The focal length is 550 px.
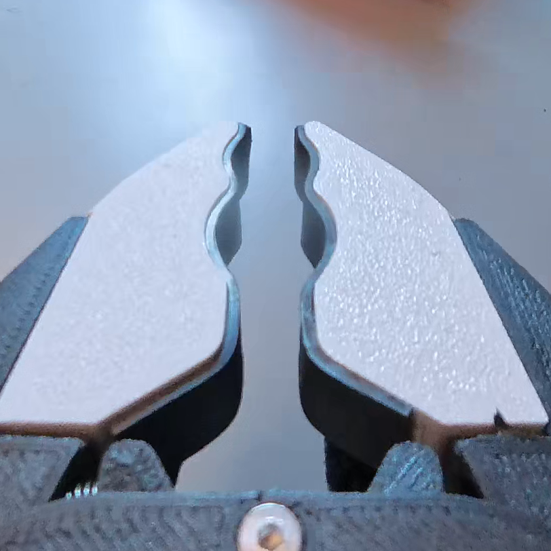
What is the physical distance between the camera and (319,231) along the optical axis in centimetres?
9.8

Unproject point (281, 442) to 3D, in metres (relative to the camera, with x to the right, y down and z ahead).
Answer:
(0.002, 0.049, 0.188)

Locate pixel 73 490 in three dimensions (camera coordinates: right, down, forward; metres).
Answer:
(-0.022, 0.022, 0.066)

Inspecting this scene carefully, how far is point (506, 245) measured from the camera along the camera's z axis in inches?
9.09

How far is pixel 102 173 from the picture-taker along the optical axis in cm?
23.6

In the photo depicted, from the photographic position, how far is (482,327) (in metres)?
0.08

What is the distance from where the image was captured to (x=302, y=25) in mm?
299

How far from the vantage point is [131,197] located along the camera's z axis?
0.324ft

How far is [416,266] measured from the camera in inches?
3.42

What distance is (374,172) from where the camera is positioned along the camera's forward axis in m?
0.10

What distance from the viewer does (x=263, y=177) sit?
24.1 cm

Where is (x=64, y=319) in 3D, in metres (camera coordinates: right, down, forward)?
(-0.029, 0.005, 0.078)
